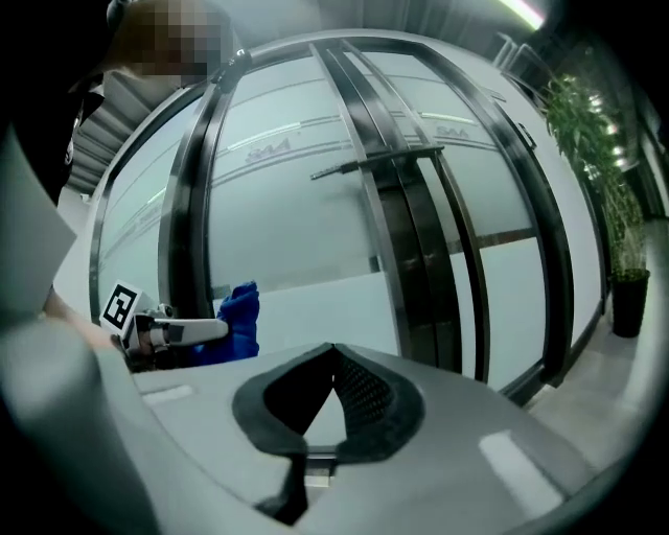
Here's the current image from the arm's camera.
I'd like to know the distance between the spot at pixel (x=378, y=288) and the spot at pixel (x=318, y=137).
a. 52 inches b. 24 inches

b

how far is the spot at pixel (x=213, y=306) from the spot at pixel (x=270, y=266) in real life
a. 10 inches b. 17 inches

a

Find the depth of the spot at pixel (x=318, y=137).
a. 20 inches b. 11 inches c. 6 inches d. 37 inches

a

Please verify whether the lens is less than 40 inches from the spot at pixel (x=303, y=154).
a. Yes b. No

a

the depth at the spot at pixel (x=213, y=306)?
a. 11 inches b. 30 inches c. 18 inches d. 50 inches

c

